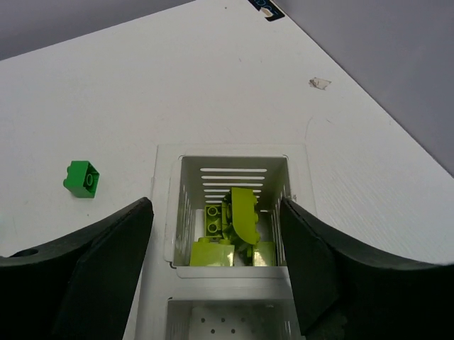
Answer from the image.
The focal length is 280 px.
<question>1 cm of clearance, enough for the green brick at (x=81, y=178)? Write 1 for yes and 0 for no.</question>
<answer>0</answer>
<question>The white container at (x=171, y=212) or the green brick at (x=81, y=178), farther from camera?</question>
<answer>The green brick.</answer>
